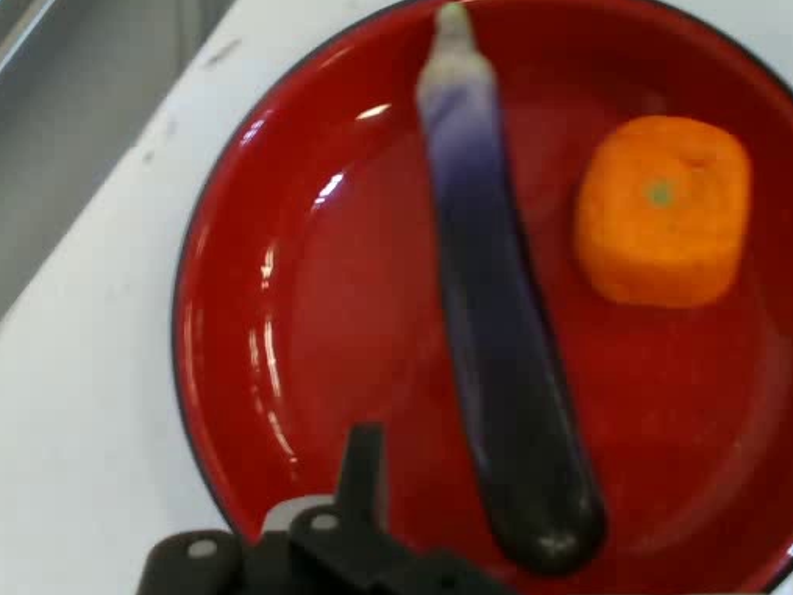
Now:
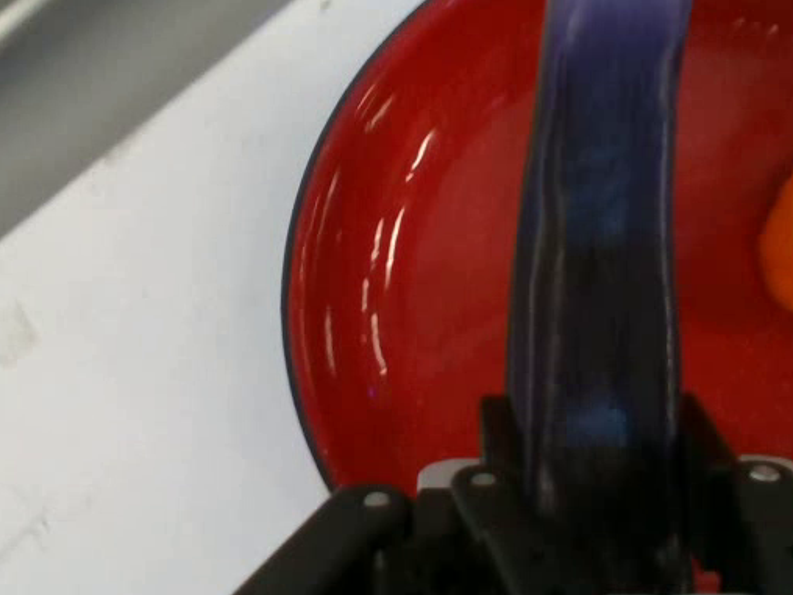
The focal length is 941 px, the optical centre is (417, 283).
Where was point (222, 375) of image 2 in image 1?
[149, 513]
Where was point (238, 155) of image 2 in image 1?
[107, 309]
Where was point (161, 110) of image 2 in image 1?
[24, 289]
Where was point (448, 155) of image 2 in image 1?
[296, 255]
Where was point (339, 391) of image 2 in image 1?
[258, 491]
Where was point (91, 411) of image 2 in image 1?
[35, 585]
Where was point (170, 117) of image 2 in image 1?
[35, 294]
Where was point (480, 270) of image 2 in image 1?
[352, 347]
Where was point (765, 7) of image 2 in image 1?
[518, 62]
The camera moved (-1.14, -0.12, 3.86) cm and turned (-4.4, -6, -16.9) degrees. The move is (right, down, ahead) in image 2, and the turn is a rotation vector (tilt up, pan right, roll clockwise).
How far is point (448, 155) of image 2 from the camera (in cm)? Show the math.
Same point in image 1: (296, 255)
Lens distortion: small
With the camera's turn undone = (296, 255) rotated by (4.4, 6, 16.9) degrees = (417, 164)
Shift in x = 417 − 448 = -31 px
Pixels from centre = 417 − 417 = 0 px
Depth = (focal length × move right − pixels from centre × move ahead) ÷ shift = (941 × (-1.14) − 0 × 3.86) ÷ (-31) = (-1072.74 − 0) ÷ (-31) = -1072.74 ÷ (-31) = 34.6 cm
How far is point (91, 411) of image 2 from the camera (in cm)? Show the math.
Same point in image 1: (35, 585)
Lens distortion: small
With the camera's turn undone = (35, 585) rotated by (4.4, 6, 16.9) degrees = (93, 396)
Shift in y = 396 − 411 = -15 px
Pixels from centre = 396 − 283 = 113 px
Depth = (focal length × move down − pixels from centre × move ahead) ÷ shift = (941 × (-0.12) − 113 × 3.86) ÷ (-15) = (-112.92 − 436.18) ÷ (-15) = -549.1 ÷ (-15) = 36.6 cm
